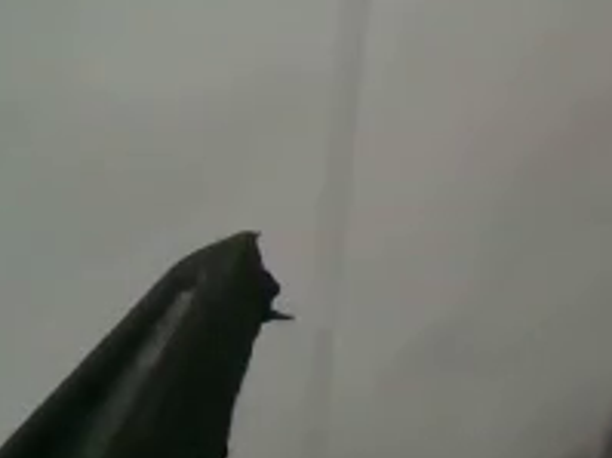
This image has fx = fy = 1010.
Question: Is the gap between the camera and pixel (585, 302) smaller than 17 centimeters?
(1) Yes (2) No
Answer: 2

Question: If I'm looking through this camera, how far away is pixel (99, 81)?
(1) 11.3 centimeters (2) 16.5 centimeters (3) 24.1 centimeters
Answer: 3

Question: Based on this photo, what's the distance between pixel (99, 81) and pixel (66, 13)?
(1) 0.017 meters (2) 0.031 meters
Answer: 1

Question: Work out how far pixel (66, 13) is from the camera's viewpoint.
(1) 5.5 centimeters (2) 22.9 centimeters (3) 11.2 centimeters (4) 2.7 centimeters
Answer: 2

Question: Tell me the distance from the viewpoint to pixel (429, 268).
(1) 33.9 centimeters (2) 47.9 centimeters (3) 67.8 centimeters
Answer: 1

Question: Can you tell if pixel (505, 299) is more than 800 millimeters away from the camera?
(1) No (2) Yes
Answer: 1

